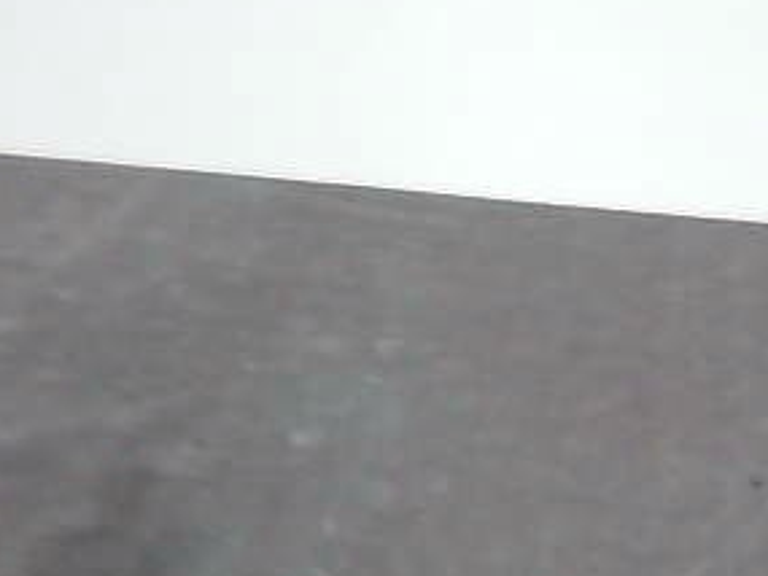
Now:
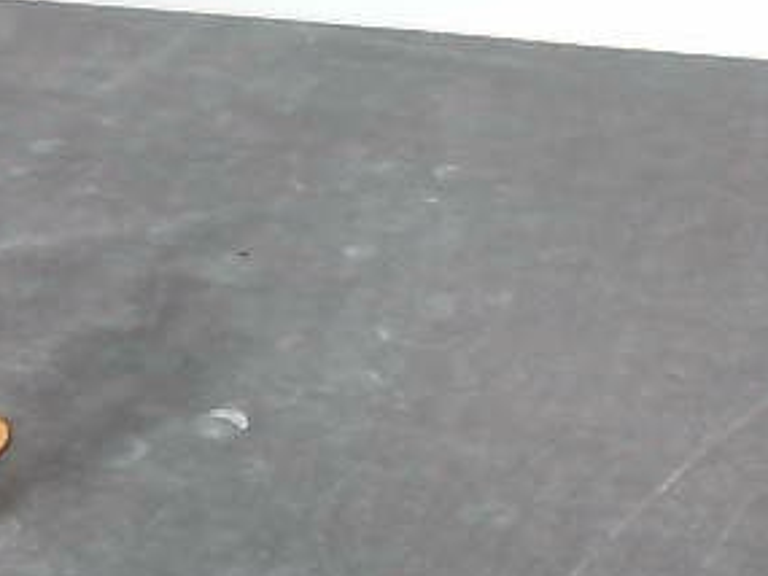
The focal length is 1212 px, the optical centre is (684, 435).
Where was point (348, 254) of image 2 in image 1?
[297, 440]
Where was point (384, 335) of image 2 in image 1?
[330, 528]
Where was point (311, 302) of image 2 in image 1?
[261, 494]
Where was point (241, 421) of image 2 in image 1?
out of view
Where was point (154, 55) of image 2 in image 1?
[107, 218]
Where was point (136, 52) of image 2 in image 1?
[88, 215]
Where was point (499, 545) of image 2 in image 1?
out of view
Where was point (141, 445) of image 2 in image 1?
out of view
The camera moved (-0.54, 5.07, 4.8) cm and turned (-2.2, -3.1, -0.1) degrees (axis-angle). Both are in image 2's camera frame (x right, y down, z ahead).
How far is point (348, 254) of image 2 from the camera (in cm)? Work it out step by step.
Match in image 1: (297, 440)
Lens distortion: small
Corrected for the turn = (297, 440) rotated by (2.2, 3.1, 0.1) degrees = (368, 393)
Shift in y = 393 − 254 = 139 px
Pixels from centre = 393 − 435 = -42 px
Depth = (focal length × move down − pixels from centre × move ahead) / shift = (1212 × 5.07 − (-42) × 4.8) / 139 = (6144.84 − (-201.6)) / 139 = 6346.44 / 139 = 45.7 cm
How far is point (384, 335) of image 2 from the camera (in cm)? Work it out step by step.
Match in image 1: (330, 528)
Lens distortion: small
Corrected for the turn = (330, 528) rotated by (2.2, 3.1, 0.1) degrees = (401, 480)
Shift in y = 480 − 335 = 145 px
Pixels from centre = 480 − 435 = 45 px
Depth = (focal length × move down − pixels from centre × move ahead) / shift = (1212 × 5.07 − 45 × 4.8) / 145 = (6144.84 − 216) / 145 = 5928.84 / 145 = 40.9 cm
